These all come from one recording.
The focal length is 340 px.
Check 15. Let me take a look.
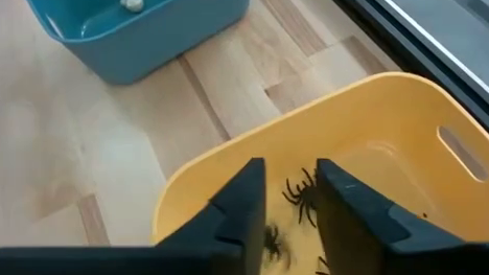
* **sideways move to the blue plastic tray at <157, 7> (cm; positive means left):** +7.8
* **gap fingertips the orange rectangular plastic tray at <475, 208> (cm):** 11.8
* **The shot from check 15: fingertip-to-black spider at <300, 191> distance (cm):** 9.7
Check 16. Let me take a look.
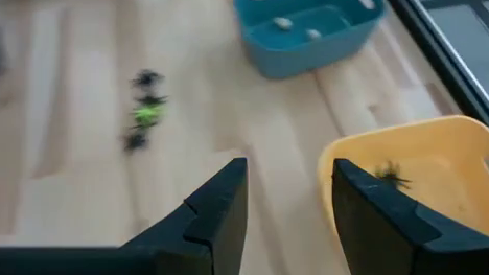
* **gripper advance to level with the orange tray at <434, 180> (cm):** 18.1
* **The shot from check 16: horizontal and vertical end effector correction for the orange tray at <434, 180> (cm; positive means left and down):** -14.8, +11.0
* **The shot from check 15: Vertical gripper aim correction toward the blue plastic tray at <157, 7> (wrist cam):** up
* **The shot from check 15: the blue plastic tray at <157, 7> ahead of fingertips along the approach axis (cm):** 12.7
